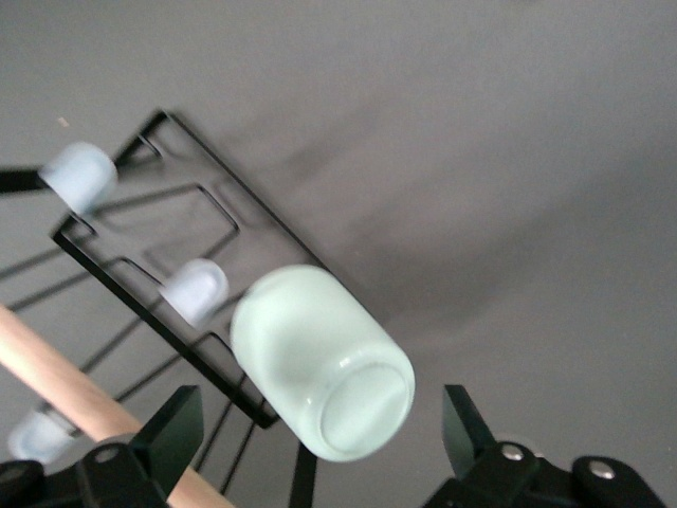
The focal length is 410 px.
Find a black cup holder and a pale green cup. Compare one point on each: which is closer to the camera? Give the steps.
Black cup holder: pixel (114, 284), depth ≈ 31.7 cm
Pale green cup: pixel (323, 365), depth ≈ 15.6 cm
Comparison: 15.6 < 31.7
Closer to the camera: pale green cup
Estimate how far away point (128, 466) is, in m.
0.101
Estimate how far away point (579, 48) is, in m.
0.288
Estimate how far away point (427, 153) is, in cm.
30.2
